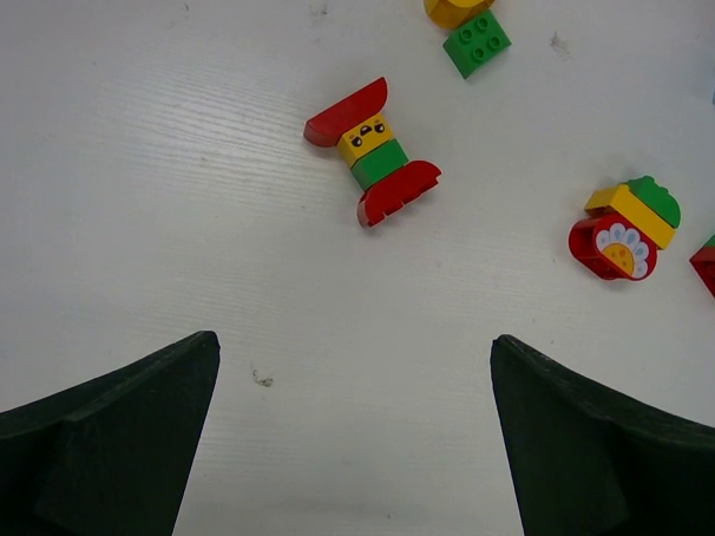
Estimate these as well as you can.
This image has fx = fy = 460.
True or false: from the camera, it is false that the green lego @ column 644, row 188 is left of the yellow-orange lego @ column 374, row 132? Return JSON.

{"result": "true"}

With 12 o'clock as straight ahead, which is closer to the direction of the green brick @ column 473, row 44 for a viewer at the camera looking where it looks: 3 o'clock or 9 o'clock? Return JSON.

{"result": "3 o'clock"}

Turning the picture a quarter turn counterclockwise, is the green brick @ column 473, row 44 then above or below the green lego @ column 644, row 188? Return JSON.

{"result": "below"}

